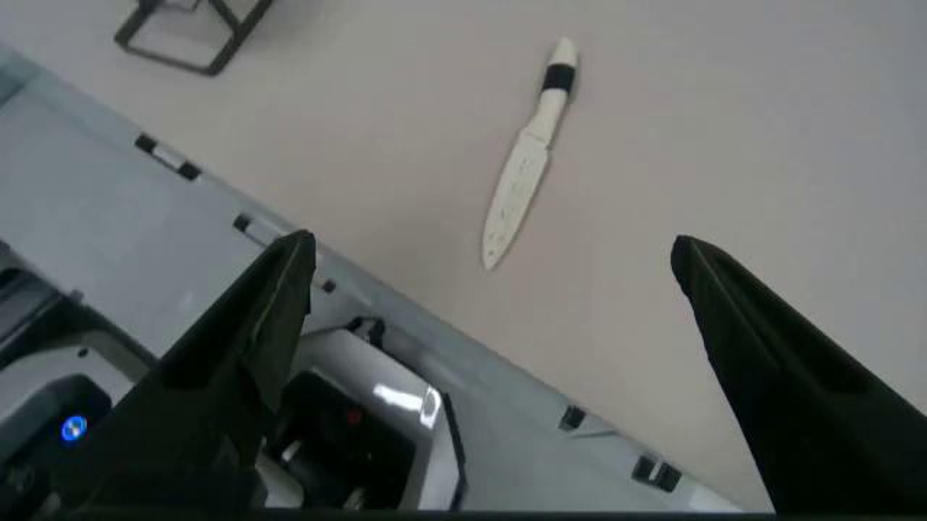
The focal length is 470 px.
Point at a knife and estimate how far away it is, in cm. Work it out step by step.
Pixel: (526, 164)
Opposite edges: (513, 148), (546, 162)
Size in pixels = √((546 - 513)² + (162 - 148)²) = 36 px
Real size ≈ 2.6 cm
Distance = focal length × real size / size in pixels = 470 × 2.6 / 36 = 33.9 cm
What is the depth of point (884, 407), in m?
0.07
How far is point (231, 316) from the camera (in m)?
0.09
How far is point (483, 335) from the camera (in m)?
0.30
